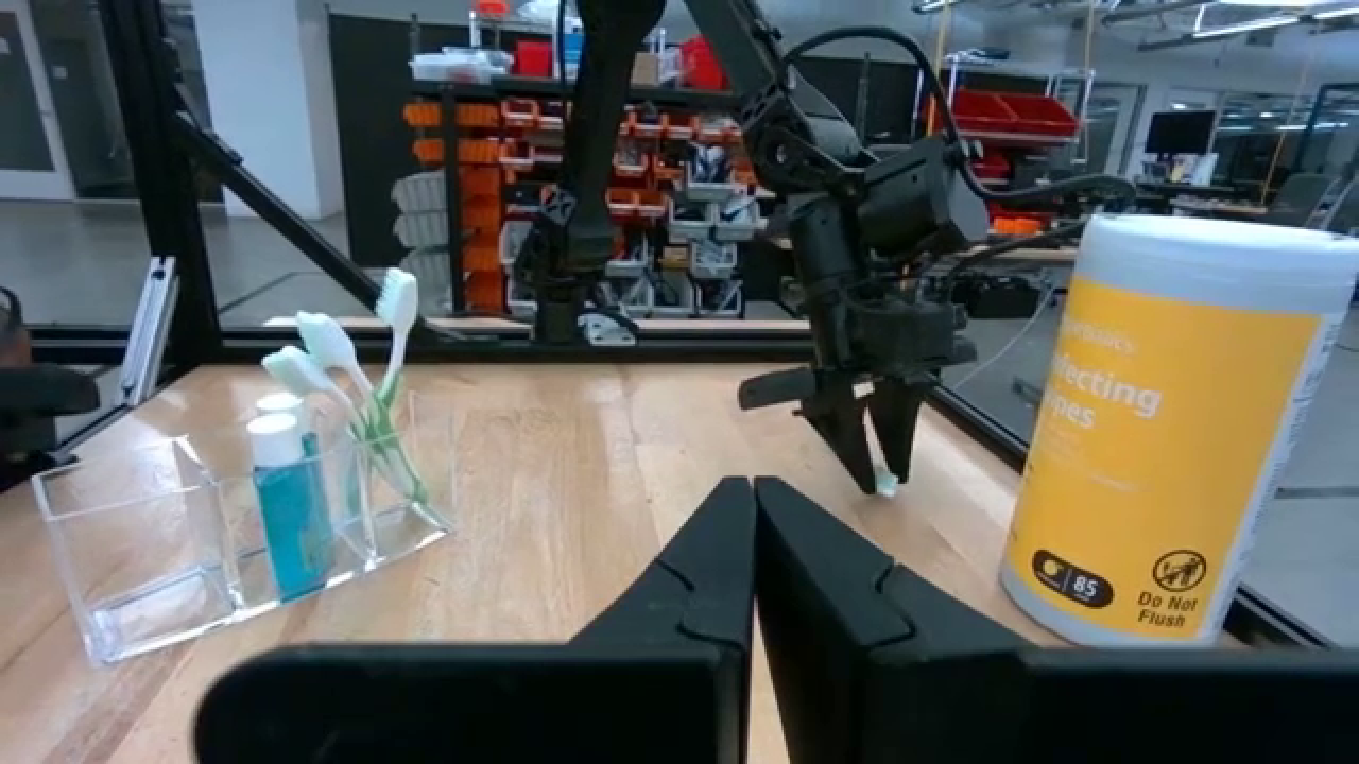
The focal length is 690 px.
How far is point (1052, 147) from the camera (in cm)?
493.0
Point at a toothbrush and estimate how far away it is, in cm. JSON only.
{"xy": [328, 342], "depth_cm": 29.7}
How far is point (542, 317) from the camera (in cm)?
73.8
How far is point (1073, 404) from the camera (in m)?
0.337
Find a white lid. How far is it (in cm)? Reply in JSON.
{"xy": [277, 433], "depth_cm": 32.9}
